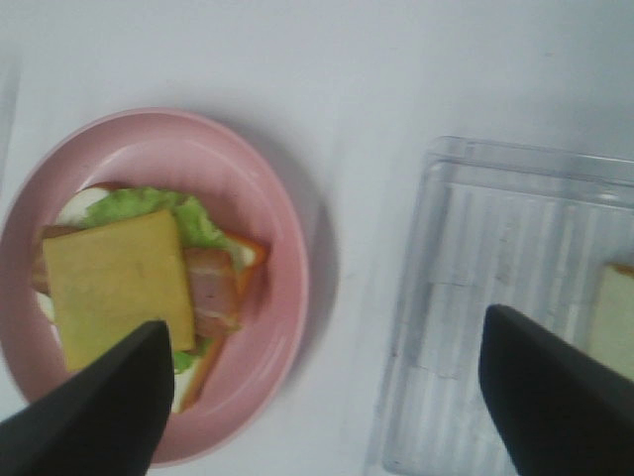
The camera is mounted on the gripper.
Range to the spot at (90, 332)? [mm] Its depth is about 290 mm.
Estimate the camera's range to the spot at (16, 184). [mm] 348 mm.
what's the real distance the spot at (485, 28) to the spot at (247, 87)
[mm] It comes to 142 mm.
